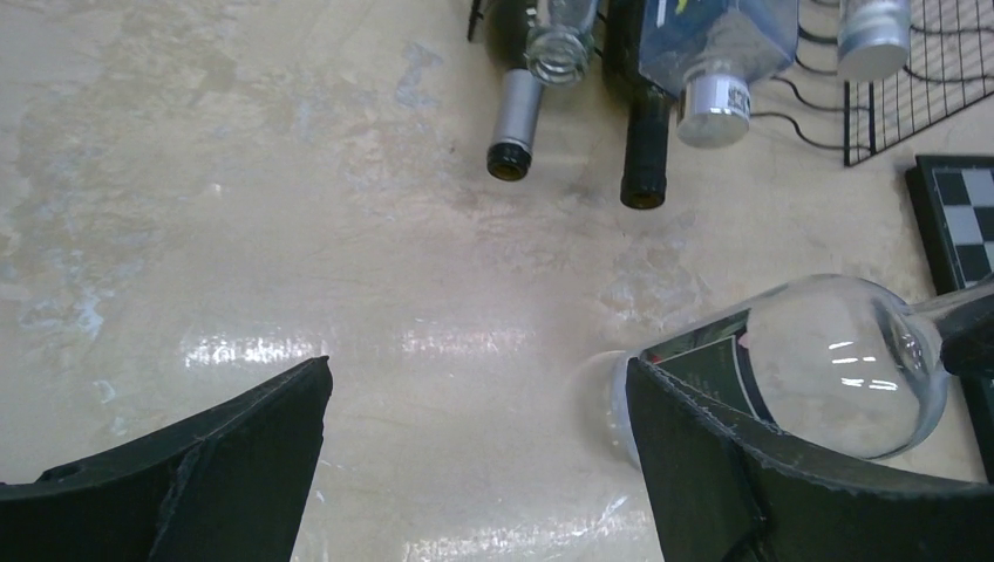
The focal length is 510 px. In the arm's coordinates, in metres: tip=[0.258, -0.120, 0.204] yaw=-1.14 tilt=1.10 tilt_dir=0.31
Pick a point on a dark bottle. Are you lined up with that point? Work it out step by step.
Dark bottle: pixel (644, 180)
Where the gripper would land if lowered vertically: (423, 392)
Offset right in the image: about 0.132 m
Offset up in the image: about 0.133 m
Image right, in the arm's axes = (cos(yaw), sin(yaw)) = (cos(-1.14), sin(-1.14)) = (0.418, -0.909)
Image up, in the arm's axes = (-sin(yaw), cos(yaw)) = (0.909, 0.418)
Move = offset right * image right + offset up * image up = 0.132 * (0.418, -0.909) + 0.133 * (0.909, 0.418) = (0.176, -0.064) m
Target = tip + move = (0.258, -0.120) + (0.176, -0.064) = (0.434, -0.184) m
Length of the move = sqrt(0.176^2 + (-0.064)^2) = 0.187 m
Lined up (within 0.02 m)? 0.187 >= 0.02, so no
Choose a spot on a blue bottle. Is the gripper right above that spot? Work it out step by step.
Blue bottle: pixel (719, 43)
Where the gripper would land if lowered vertically: (423, 392)
Offset right in the image: about 0.119 m
Offset up in the image: about 0.157 m
Image right, in the arm's axes = (cos(yaw), sin(yaw)) = (cos(-1.14), sin(-1.14)) = (0.418, -0.909)
Image up, in the arm's axes = (-sin(yaw), cos(yaw)) = (0.909, 0.418)
Move = offset right * image right + offset up * image up = 0.119 * (0.418, -0.909) + 0.157 * (0.909, 0.418) = (0.192, -0.043) m
Target = tip + move = (0.258, -0.120) + (0.192, -0.043) = (0.450, -0.163) m
Length of the move = sqrt(0.192^2 + (-0.043)^2) = 0.197 m
Lined up (within 0.02 m)? 0.197 >= 0.02, so no
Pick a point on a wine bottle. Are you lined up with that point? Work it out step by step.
Wine bottle: pixel (823, 357)
Where the gripper would land if lowered vertically: (423, 392)
Offset right in the image: about 0.150 m
Offset up in the image: about 0.008 m
Image right, in the arm's axes = (cos(yaw), sin(yaw)) = (cos(-1.14), sin(-1.14)) = (0.418, -0.909)
Image up, in the arm's axes = (-sin(yaw), cos(yaw)) = (0.909, 0.418)
Move = offset right * image right + offset up * image up = 0.150 * (0.418, -0.909) + 0.008 * (0.909, 0.418) = (0.070, -0.133) m
Target = tip + move = (0.258, -0.120) + (0.070, -0.133) = (0.328, -0.253) m
Length of the move = sqrt(0.070^2 + (-0.133)^2) = 0.150 m
Lined up (within 0.02 m)? 0.150 >= 0.02, so no
